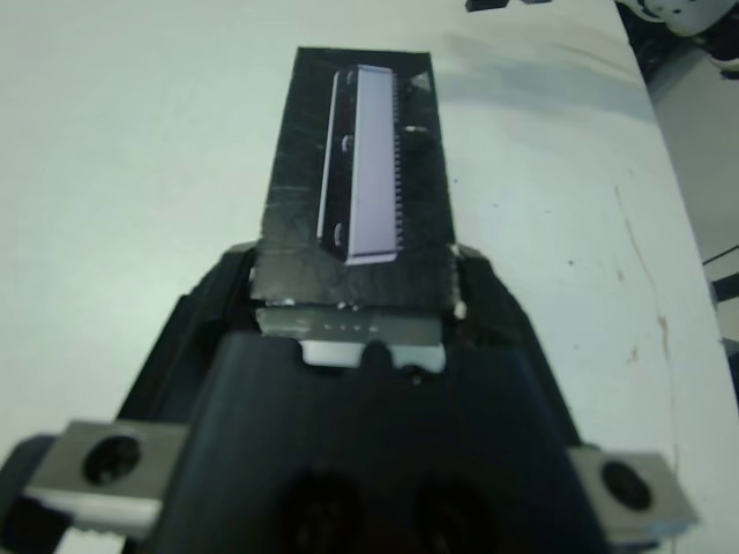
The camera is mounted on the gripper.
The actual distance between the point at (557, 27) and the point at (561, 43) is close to 3.5 centimetres.
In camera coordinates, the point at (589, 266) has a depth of 25.0 centimetres.
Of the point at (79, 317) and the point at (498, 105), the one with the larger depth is the point at (498, 105).
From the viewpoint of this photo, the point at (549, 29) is 39.5 centimetres away.
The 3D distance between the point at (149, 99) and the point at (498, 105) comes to 30.2 centimetres.
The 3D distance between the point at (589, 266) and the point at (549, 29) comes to 32.6 centimetres.
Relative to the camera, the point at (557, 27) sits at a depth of 40.1 centimetres.
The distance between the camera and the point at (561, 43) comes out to 38.5 centimetres.
